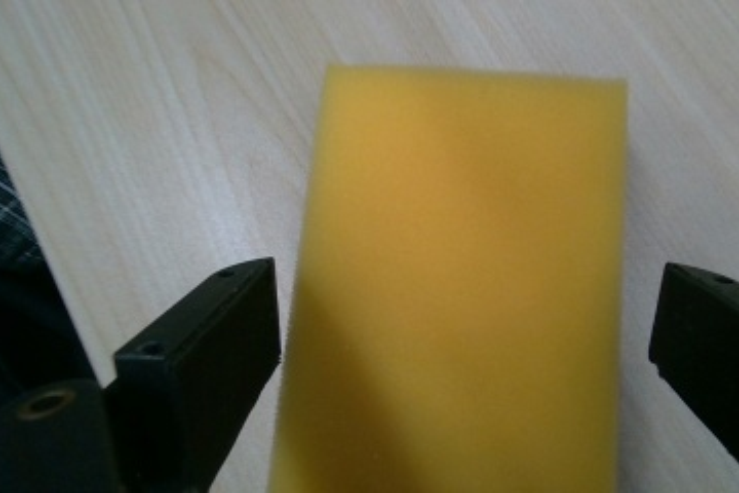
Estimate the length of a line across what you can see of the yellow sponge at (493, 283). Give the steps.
Real size ≈ 6.9 cm
Edges: (298, 278), (618, 287)
Size in pixels = sqrt((618 - 298)^2 + (287 - 278)^2) = 320 px
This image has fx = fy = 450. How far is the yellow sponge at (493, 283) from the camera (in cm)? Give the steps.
Distance from the camera = focal length * real size / size in pixels = 450 * 6.9 / 320 = 9.7 cm
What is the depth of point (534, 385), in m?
0.093
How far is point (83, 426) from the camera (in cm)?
5.1
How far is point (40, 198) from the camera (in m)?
0.137
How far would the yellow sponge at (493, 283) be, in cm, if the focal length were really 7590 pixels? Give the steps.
Distance from the camera = focal length * real size / size in pixels = 7590 * 6.9 / 320 = 163.7 cm
